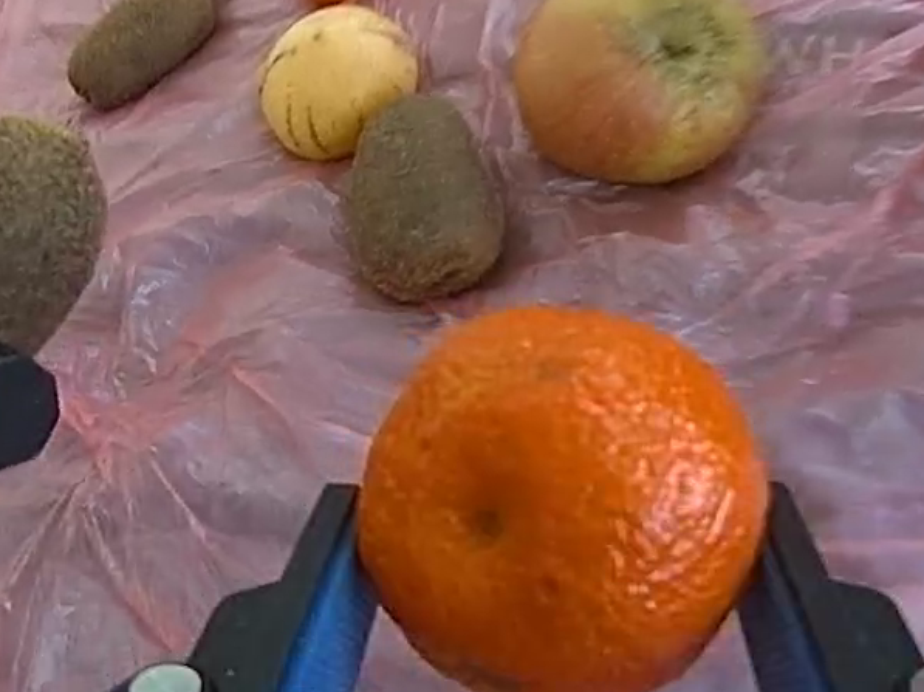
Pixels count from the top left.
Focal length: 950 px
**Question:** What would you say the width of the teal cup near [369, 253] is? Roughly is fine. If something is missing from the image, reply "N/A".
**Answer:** N/A

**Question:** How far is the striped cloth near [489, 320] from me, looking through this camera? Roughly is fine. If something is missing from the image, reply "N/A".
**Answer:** N/A

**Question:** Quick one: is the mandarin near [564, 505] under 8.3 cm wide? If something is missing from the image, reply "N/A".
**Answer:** Yes.

